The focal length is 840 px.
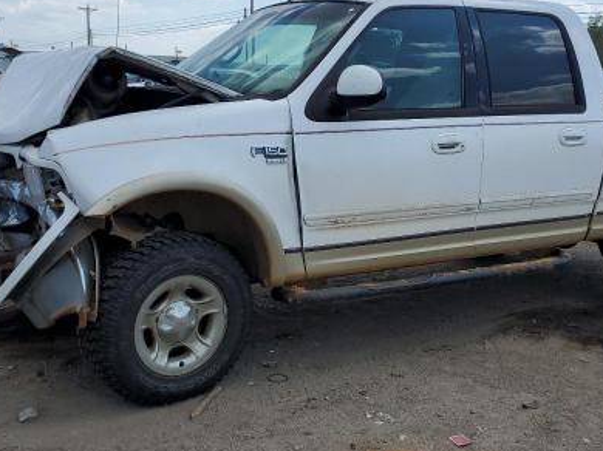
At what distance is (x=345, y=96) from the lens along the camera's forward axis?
4.21 meters

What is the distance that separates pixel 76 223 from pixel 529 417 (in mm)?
2411

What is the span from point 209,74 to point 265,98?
2.59 ft

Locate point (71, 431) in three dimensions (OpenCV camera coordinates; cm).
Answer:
(-108, 97, 397)

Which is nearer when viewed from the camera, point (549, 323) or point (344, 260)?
point (344, 260)

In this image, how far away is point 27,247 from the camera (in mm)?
4235

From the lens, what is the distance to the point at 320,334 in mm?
5463

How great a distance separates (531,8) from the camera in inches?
210

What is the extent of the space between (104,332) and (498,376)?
2228mm

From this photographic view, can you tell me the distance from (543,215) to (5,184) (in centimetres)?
317

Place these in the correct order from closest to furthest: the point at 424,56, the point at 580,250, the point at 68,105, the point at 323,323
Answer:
the point at 68,105
the point at 424,56
the point at 323,323
the point at 580,250

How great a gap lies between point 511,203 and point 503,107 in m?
0.58

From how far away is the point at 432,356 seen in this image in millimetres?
5061

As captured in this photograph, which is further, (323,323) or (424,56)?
(323,323)

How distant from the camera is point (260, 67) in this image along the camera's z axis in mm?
4747

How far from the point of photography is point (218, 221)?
4542 millimetres

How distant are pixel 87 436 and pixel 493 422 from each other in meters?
1.97

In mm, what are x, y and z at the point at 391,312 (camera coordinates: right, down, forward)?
(641, 619, 5927)

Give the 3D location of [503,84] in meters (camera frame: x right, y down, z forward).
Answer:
(1.21, -0.85, 5.04)

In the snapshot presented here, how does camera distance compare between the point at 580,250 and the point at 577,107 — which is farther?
the point at 580,250

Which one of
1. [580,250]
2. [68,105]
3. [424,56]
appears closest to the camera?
[68,105]

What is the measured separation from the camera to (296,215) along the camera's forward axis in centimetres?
434

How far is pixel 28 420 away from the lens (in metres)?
4.08
